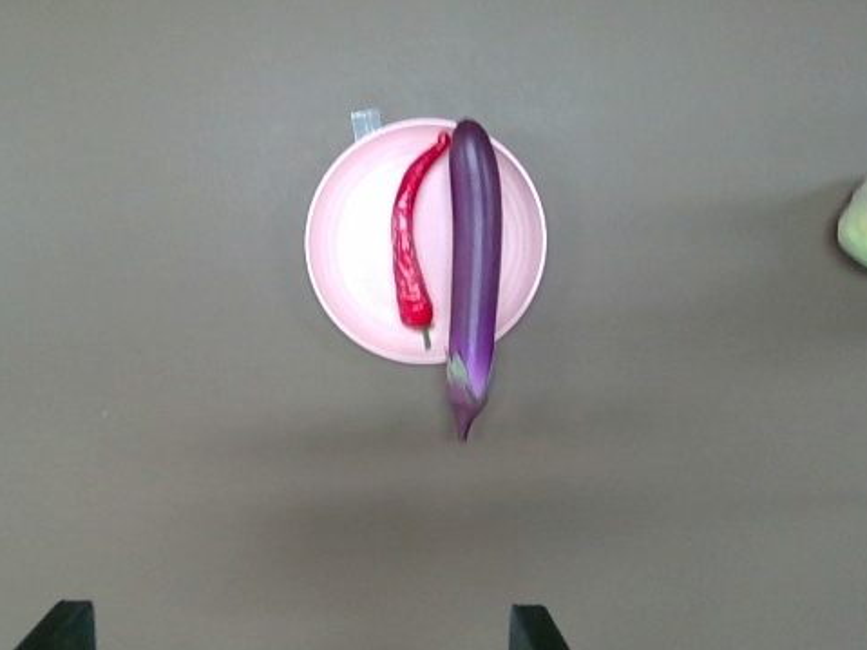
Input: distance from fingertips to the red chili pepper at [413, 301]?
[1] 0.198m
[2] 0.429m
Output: 2
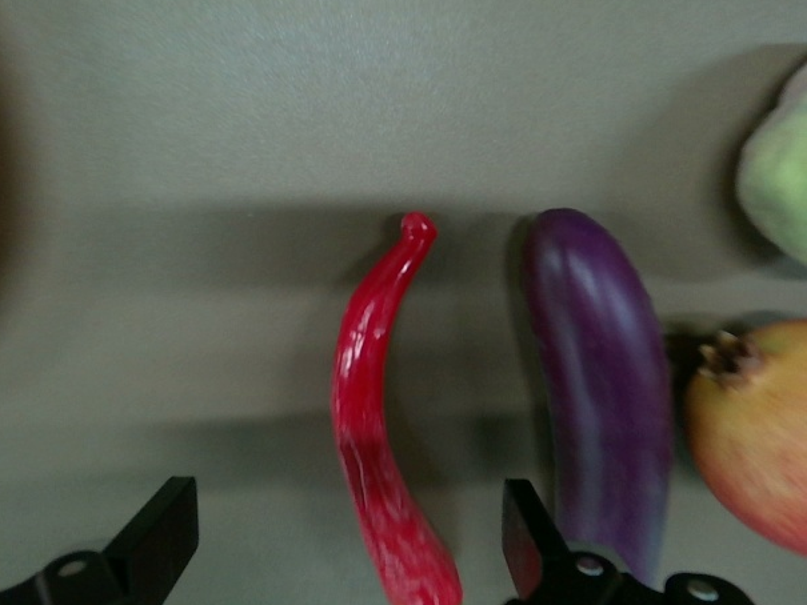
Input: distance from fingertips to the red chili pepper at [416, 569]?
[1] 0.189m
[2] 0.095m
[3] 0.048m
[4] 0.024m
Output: 3
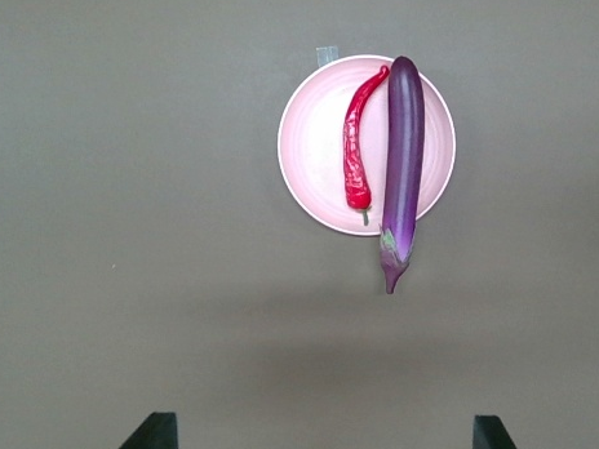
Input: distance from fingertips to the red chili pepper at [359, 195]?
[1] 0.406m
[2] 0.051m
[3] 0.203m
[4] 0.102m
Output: 1
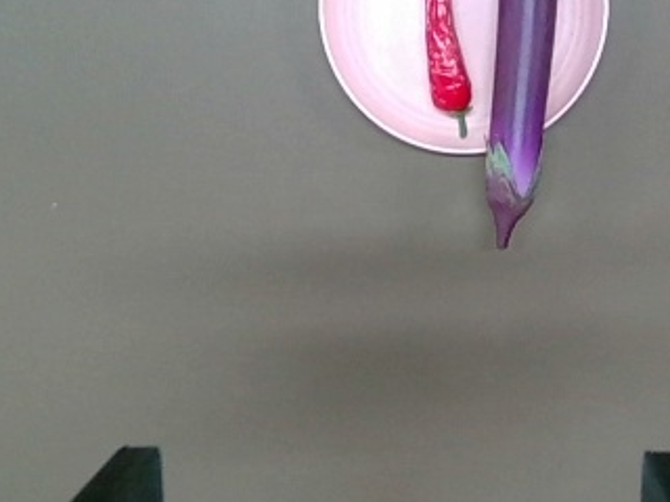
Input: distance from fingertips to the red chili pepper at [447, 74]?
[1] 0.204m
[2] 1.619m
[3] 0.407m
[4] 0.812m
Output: 3
